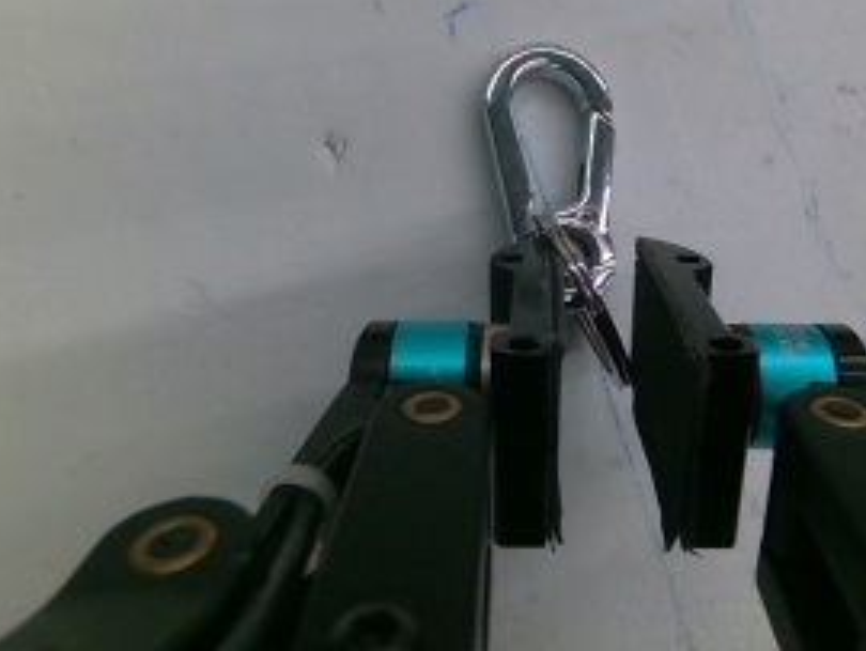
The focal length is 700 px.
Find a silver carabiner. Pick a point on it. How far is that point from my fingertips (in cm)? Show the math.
Where the fingertips would meet: pixel (586, 312), depth: about 11.4 cm
Silver carabiner: pixel (575, 229), depth: about 11.0 cm
Forward = object depth - fingertip depth = 11.0 - 11.4 = -0.4 cm
Right of the fingertips: about -0.2 cm
Down from the fingertips: about -1.3 cm
Distance = sqrt(forward^2 + right^2 + down^2) = sqrt((-0.4)^2 + (-0.2)^2 + (-1.3)^2) = 1.4 cm
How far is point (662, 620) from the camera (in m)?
0.121
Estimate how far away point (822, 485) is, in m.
0.062
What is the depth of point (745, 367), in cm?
7.5
